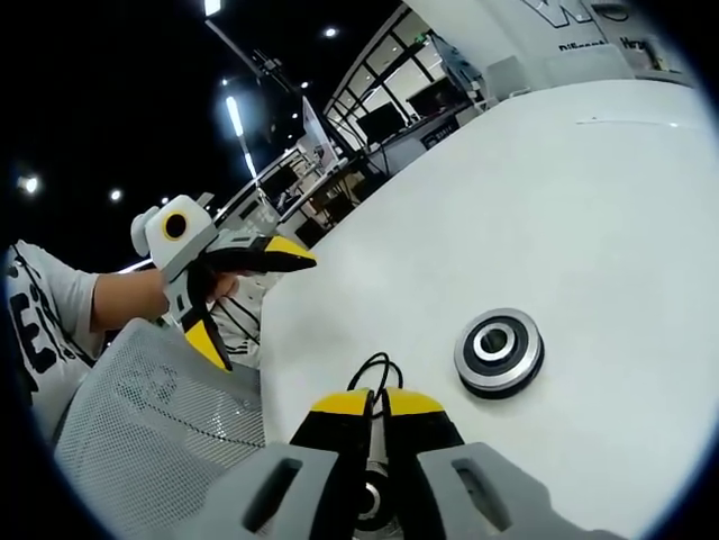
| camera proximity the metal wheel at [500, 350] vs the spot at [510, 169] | The metal wheel at [500, 350] |
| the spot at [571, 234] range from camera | 0.117 metres |
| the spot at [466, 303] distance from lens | 0.145 metres |
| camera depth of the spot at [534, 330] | 0.084 metres |
